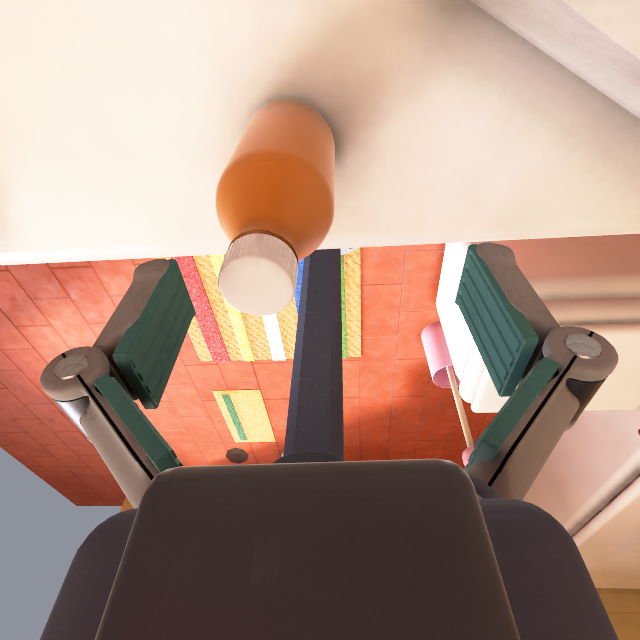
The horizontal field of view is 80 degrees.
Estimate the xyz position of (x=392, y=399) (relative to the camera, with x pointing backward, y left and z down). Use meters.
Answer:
(-1.891, -0.358, 0.392)

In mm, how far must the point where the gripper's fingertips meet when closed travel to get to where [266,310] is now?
32

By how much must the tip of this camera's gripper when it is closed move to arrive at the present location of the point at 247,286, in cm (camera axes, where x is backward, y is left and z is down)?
(-1.1, 2.9, 0.2)

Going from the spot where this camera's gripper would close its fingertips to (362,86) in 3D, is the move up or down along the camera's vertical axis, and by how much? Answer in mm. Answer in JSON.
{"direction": "up", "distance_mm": 126}

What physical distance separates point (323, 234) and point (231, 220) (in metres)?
0.046

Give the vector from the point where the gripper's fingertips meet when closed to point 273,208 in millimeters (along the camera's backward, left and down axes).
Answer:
(-28, 21, -33)

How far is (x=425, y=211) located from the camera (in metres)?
0.285

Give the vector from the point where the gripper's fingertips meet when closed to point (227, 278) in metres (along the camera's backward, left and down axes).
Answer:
(-0.009, 0.036, -0.001)

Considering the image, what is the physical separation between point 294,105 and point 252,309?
0.141m

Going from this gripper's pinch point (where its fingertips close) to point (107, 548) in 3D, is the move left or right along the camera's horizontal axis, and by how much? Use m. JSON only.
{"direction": "left", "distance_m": 0.029}

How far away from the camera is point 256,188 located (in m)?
0.166

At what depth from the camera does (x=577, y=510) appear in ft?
5.349

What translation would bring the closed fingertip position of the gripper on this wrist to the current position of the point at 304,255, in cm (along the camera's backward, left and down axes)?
(-5.7, 0.9, -1.8)

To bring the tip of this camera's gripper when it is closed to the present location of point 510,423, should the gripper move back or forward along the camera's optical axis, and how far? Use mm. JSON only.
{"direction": "back", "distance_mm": 59}

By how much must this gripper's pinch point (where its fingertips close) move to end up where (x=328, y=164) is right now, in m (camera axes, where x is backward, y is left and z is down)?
(-0.065, -0.004, -0.067)

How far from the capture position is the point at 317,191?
0.176m

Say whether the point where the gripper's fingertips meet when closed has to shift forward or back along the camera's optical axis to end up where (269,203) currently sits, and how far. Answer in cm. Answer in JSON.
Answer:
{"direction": "forward", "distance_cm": 2.8}

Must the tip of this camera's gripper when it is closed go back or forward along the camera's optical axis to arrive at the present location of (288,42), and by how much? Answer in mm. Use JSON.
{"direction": "forward", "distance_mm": 81}

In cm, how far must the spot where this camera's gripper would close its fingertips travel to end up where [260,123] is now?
11.9

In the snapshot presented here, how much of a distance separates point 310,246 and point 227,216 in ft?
0.134
